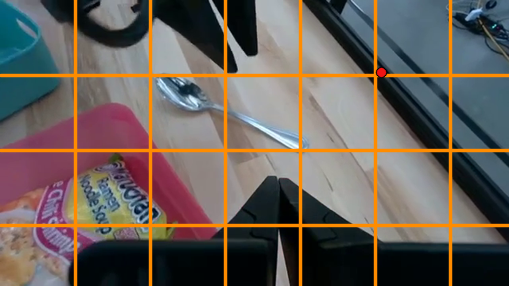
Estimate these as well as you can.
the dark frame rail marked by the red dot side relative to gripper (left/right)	Right
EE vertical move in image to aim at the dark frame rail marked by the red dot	Up
